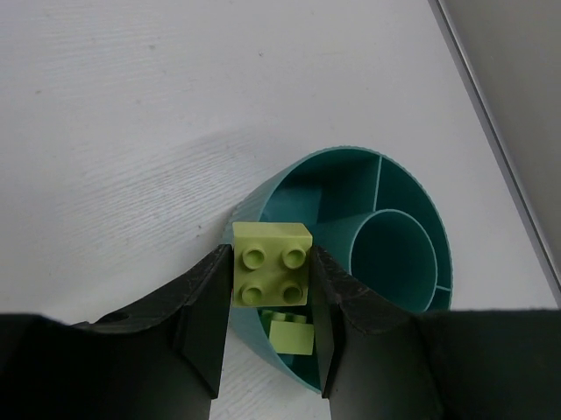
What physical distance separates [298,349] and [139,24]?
0.869ft

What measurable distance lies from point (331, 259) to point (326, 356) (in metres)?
0.042

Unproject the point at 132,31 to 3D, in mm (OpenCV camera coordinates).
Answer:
(-114, -139, 258)

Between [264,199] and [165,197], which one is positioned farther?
[165,197]

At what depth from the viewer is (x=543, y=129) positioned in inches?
17.89

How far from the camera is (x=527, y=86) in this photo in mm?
450

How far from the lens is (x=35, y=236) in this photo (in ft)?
0.698

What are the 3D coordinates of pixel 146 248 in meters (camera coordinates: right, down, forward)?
(-0.096, 0.023, 0.240)

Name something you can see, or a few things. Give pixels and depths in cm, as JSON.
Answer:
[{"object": "teal cup", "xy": [412, 188], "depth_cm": 23.7}]

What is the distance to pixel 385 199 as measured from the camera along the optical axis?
259mm

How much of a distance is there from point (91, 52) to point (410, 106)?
312 millimetres

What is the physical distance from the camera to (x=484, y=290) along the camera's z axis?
15.30 inches

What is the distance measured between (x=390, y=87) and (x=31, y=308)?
1.223ft

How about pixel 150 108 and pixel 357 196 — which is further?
pixel 150 108

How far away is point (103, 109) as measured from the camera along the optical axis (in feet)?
0.792

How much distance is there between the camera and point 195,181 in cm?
26.2

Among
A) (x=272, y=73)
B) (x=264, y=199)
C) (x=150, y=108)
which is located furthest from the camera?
(x=272, y=73)

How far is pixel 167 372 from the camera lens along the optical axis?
65mm
